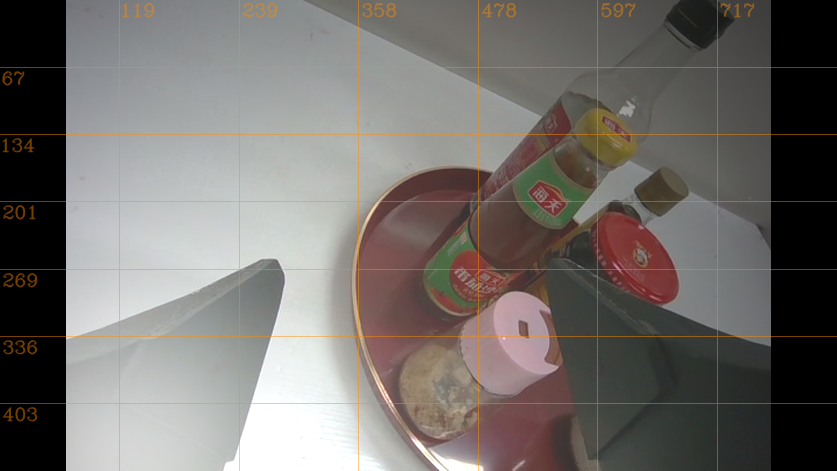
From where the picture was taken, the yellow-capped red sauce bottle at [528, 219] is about 10 inches away.
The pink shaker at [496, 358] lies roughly 4 inches from the fingertips.
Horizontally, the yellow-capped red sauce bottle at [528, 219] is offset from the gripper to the right.
